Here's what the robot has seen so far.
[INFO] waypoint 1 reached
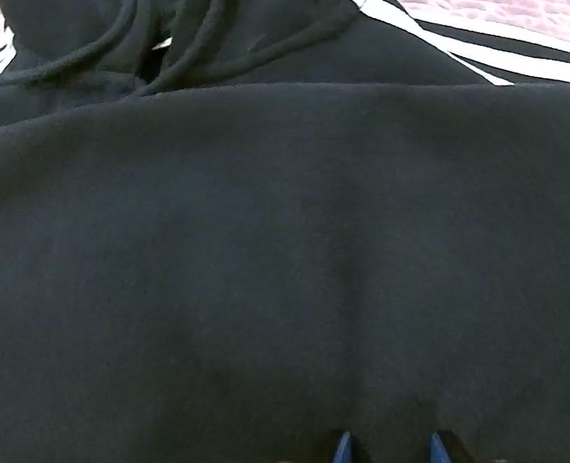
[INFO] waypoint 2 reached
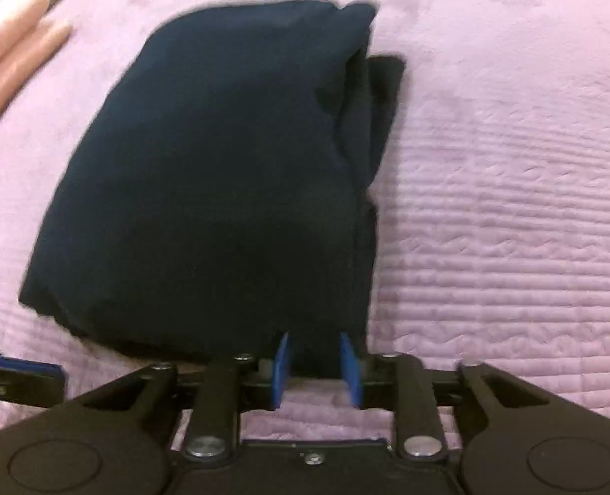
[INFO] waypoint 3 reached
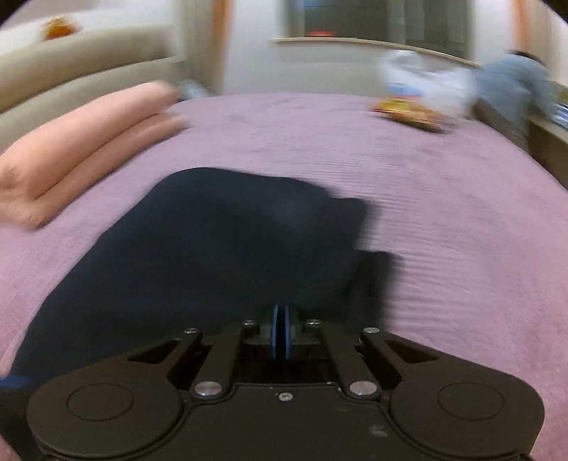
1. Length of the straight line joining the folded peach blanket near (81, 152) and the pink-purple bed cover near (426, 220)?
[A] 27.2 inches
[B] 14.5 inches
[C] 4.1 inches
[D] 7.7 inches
[A]
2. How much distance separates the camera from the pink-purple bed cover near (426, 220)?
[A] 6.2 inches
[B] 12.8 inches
[B]
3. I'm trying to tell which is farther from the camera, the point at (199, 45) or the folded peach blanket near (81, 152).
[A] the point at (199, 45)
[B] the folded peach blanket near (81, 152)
[A]
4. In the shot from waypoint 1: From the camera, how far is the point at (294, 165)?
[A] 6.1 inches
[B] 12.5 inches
[A]
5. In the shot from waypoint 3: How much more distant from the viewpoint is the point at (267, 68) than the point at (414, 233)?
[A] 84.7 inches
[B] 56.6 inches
[B]
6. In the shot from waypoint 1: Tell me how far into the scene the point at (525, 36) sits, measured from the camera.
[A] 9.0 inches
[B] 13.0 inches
[A]
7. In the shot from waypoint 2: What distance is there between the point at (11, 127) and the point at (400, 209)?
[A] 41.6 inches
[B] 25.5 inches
[B]
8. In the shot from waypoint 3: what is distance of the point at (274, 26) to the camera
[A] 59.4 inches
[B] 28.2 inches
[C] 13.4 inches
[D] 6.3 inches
[A]
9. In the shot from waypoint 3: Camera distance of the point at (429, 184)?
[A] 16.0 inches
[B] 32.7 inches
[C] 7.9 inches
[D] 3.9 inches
[A]
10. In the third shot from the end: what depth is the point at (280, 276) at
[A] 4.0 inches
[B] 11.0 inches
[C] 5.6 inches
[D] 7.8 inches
[C]
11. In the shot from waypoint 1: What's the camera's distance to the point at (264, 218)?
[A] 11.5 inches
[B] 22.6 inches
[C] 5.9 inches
[C]
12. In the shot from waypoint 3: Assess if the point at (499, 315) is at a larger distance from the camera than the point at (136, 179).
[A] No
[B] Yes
[A]
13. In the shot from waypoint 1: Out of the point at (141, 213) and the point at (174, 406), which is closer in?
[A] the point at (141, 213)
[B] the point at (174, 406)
[B]
